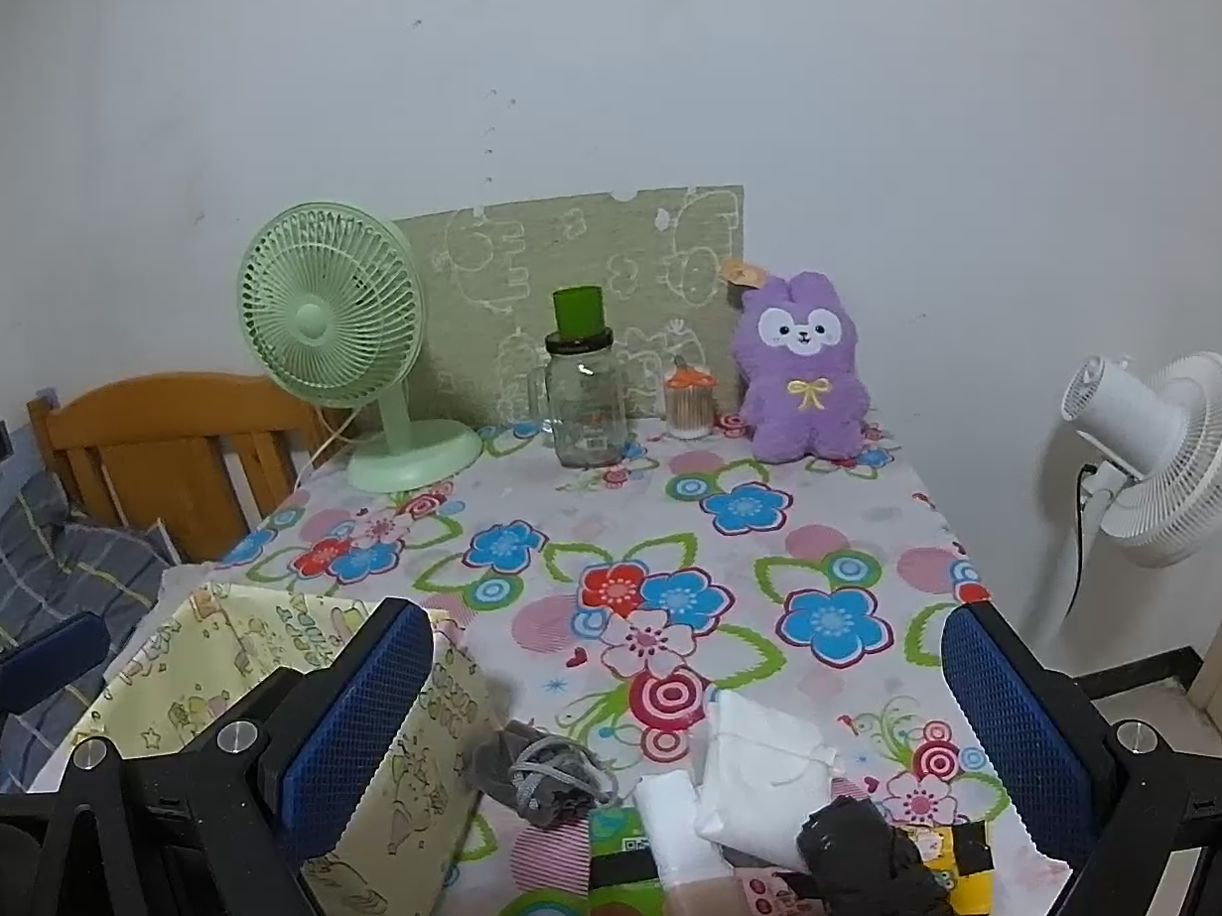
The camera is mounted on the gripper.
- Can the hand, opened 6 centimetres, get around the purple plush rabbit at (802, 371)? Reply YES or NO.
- NO
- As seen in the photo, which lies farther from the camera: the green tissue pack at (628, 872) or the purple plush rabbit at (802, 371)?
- It would be the purple plush rabbit.
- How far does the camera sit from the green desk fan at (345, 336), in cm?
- 51.9 centimetres, roughly.
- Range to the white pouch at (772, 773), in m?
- Close to 0.249 metres.
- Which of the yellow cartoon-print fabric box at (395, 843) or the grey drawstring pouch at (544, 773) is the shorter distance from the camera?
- The nearer one is the yellow cartoon-print fabric box.
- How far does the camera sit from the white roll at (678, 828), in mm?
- Roughly 223 millimetres from the viewpoint.
